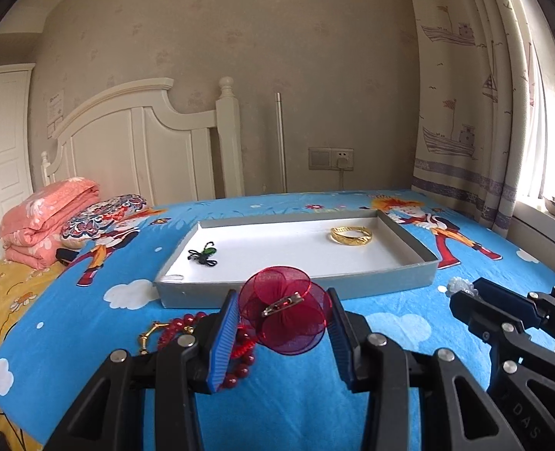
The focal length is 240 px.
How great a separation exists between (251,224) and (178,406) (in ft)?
1.067

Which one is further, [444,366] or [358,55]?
[358,55]

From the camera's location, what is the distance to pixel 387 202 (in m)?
0.522

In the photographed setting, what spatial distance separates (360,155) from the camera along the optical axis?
873 millimetres

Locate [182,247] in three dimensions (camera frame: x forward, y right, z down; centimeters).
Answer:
(29.2, -12.4, 2.8)

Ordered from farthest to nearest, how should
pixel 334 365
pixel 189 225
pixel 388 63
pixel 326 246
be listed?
pixel 388 63, pixel 189 225, pixel 326 246, pixel 334 365

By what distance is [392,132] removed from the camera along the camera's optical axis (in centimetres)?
81.8

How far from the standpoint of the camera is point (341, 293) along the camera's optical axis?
214mm

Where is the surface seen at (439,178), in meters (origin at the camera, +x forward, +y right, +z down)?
(0.565, 0.468, -0.144)

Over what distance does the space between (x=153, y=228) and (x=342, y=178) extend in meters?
0.726

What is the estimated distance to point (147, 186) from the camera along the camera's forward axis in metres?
0.986

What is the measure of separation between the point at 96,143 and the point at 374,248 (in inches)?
53.53

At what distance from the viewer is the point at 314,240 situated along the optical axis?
33.7 cm

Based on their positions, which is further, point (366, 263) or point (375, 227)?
point (375, 227)

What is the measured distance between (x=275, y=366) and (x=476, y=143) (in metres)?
0.742

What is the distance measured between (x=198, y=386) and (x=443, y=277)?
0.931ft

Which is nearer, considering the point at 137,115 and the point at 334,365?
the point at 334,365

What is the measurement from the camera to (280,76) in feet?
2.637

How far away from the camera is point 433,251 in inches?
11.48

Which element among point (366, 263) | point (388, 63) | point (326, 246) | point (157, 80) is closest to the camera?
point (366, 263)

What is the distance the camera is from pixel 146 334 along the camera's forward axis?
0.173 meters

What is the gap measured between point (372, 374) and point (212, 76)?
1069mm

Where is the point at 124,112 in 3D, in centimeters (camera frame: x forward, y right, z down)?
(86.7, -72.9, -55.1)
